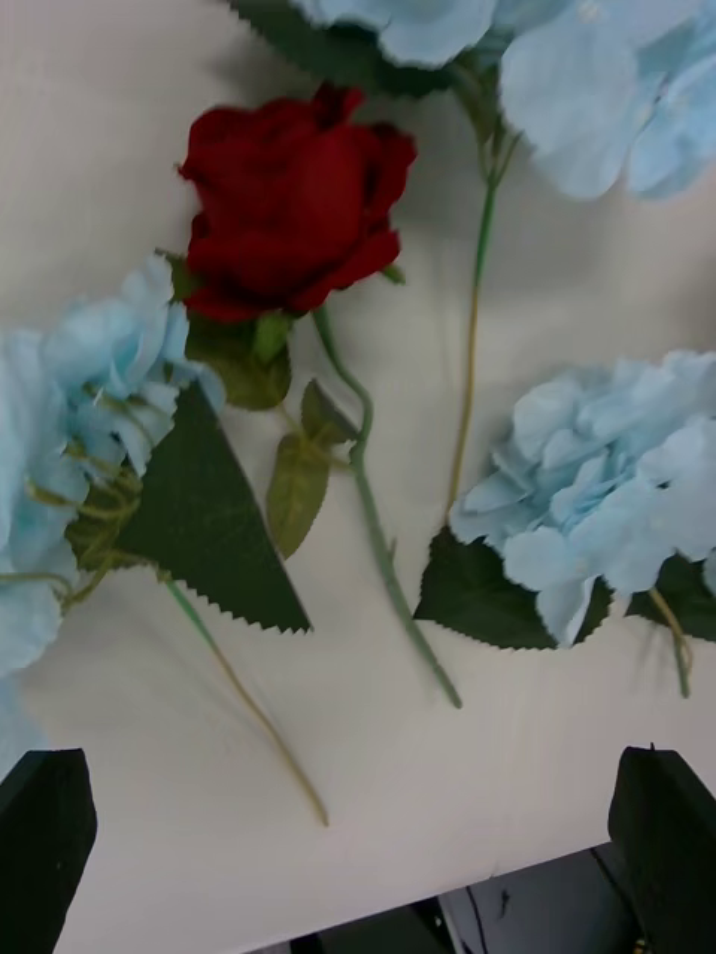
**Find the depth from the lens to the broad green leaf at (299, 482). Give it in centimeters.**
Along the camera's viewing axis, the broad green leaf at (299, 482) is 27.5 cm out.

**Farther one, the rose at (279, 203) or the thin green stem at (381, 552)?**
Of the rose at (279, 203) and the thin green stem at (381, 552), the more distant from the viewpoint is the thin green stem.

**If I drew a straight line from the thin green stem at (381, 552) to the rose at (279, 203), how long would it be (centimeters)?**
Taking depth into account, the thin green stem at (381, 552) and the rose at (279, 203) are 17.9 cm apart.

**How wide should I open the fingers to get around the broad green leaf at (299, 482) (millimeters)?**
A grasp on the broad green leaf at (299, 482) requires a jaw opening of about 26 mm.

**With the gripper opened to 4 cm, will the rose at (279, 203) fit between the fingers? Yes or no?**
No

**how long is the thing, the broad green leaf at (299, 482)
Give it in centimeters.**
Taking its longest dimension, the broad green leaf at (299, 482) measures about 5.5 cm.

